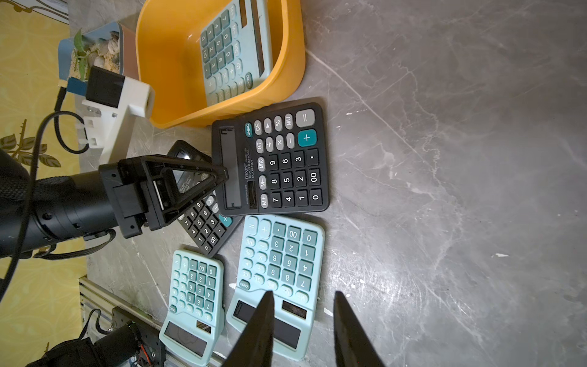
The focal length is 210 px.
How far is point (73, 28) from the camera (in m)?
0.536
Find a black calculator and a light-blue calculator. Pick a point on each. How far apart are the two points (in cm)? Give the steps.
Black calculator: pixel (267, 144), depth ≈ 26.1 cm
Light-blue calculator: pixel (282, 246), depth ≈ 26.7 cm
Gap in the image plane ≈ 12.3 cm
Depth gap = 26.7 - 26.1 = 0.6 cm
Total distance = √(gap in the image plane² + depth gap²) = √(12.3² + 0.6²) = 12.3 cm
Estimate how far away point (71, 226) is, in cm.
19.6
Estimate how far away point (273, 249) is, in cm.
27.3
